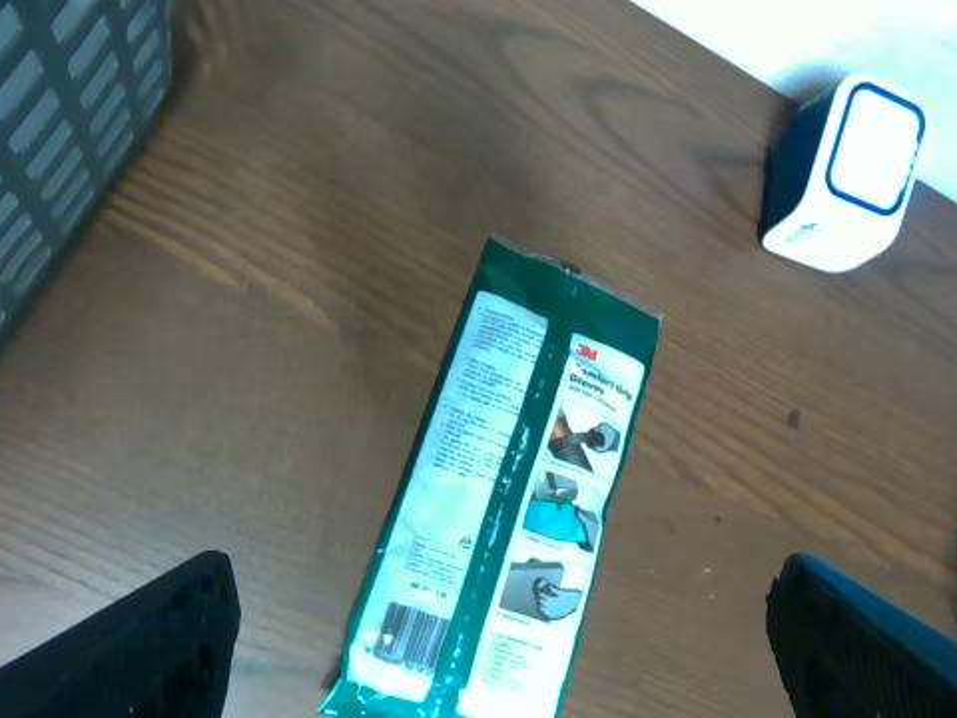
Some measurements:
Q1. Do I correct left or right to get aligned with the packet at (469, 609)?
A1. left

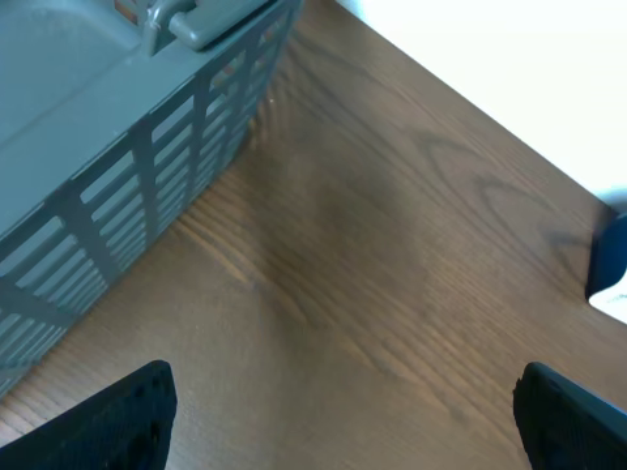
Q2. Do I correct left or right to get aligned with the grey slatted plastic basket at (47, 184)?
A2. left

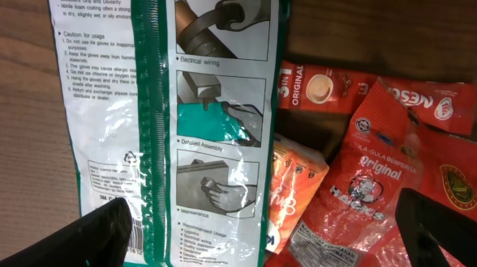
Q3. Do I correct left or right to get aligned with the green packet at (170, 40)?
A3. left

